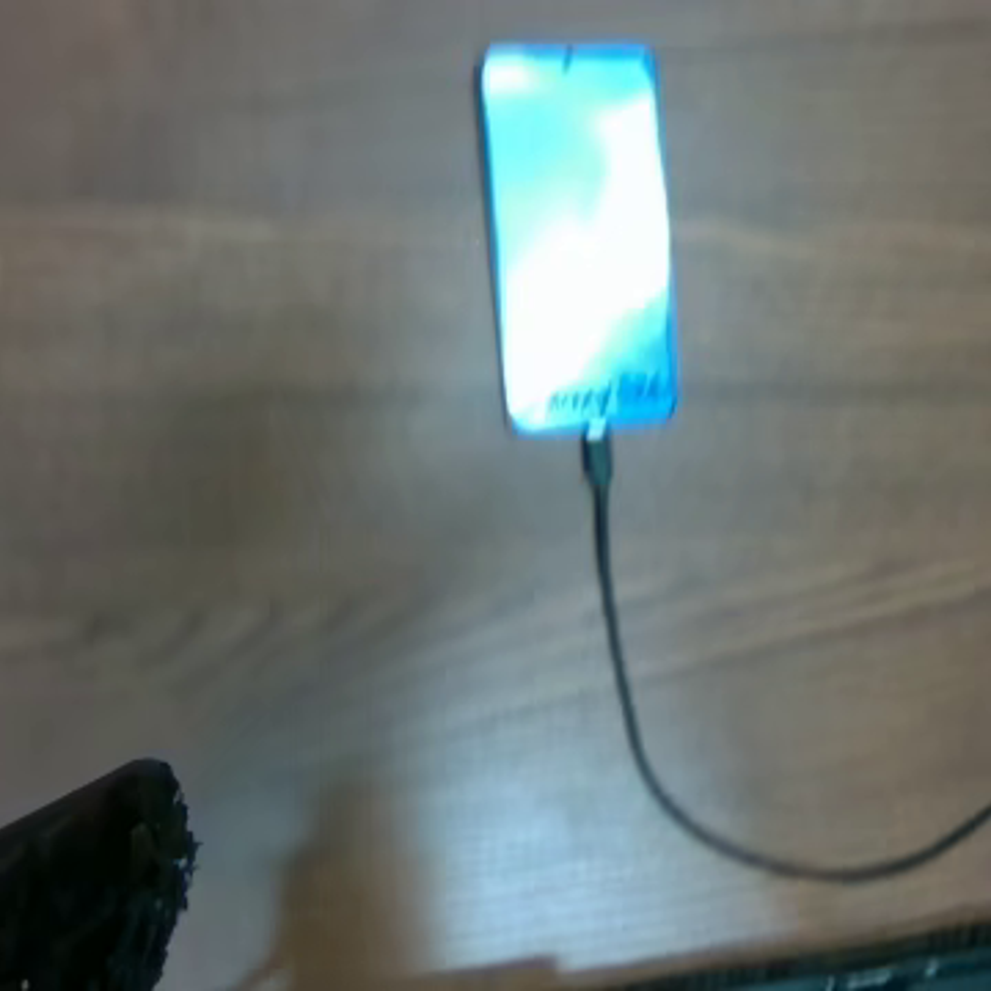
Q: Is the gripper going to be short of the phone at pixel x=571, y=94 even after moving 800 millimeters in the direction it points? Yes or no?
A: No.
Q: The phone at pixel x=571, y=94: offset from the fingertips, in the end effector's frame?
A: 2.2 centimeters left; 5.9 centimeters up; 33.5 centimeters forward.
